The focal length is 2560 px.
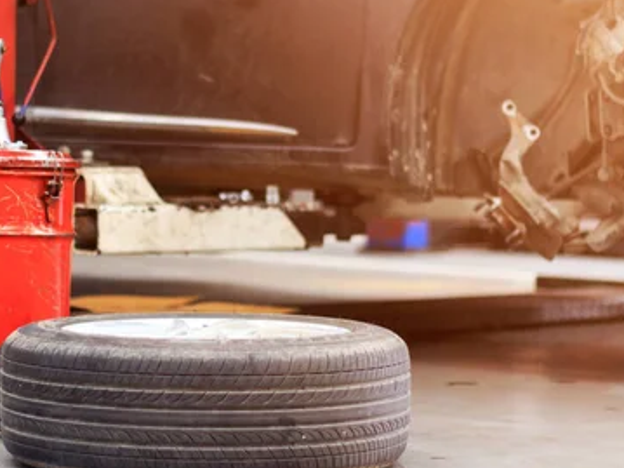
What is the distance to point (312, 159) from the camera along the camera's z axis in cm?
748

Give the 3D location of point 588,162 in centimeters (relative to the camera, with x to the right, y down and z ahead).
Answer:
(78, -20, 722)

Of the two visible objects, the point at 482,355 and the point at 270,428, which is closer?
the point at 270,428

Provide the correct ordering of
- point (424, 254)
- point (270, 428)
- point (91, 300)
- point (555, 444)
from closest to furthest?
1. point (270, 428)
2. point (555, 444)
3. point (91, 300)
4. point (424, 254)

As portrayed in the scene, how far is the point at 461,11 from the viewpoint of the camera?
729cm

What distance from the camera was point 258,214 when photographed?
8.50 metres

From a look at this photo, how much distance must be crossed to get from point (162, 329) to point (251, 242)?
2900 mm

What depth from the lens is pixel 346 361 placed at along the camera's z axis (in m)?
4.74

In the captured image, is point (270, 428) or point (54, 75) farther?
point (54, 75)

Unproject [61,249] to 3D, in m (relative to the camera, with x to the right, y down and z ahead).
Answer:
(-0.55, 0.03, 5.66)

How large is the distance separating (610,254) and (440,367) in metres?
11.0

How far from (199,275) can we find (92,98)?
5.48 m

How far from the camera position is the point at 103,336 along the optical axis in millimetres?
4850

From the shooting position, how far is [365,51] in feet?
23.8

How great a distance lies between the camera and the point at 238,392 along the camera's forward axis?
460 cm

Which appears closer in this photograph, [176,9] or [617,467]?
[617,467]

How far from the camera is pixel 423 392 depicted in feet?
21.8

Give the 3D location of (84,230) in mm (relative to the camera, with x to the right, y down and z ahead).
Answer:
(-693, -10, 7787)

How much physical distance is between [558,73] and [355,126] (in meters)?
0.60

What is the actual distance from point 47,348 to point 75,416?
18 cm

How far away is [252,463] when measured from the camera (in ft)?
15.0

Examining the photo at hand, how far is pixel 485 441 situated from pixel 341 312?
4031mm

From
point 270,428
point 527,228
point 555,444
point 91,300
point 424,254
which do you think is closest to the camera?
point 270,428
